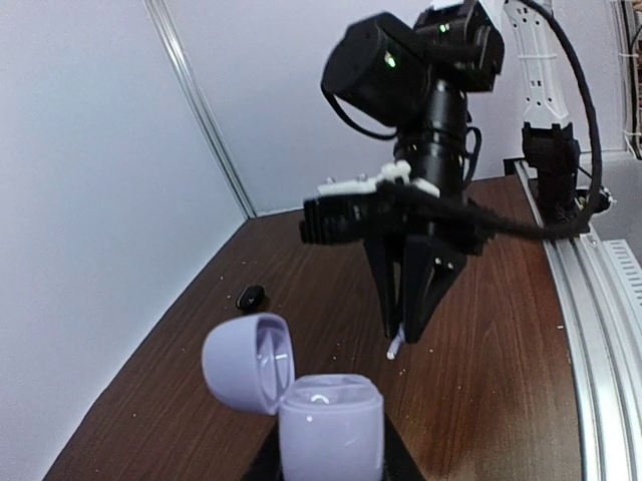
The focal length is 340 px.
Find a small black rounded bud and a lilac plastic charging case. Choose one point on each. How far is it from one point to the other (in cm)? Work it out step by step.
Small black rounded bud: at (250, 295), depth ≈ 56.2 cm
Lilac plastic charging case: at (329, 426), depth ≈ 6.6 cm
Gap across the image ≈ 14.1 cm
Depth gap = 56.2 − 6.6 = 49.6 cm
Total distance = √(gap across the image² + depth gap²) = √(14.1² + 49.6²) = 51.6 cm
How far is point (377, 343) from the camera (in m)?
0.400
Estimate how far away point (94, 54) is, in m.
0.536
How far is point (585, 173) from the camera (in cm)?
50.9
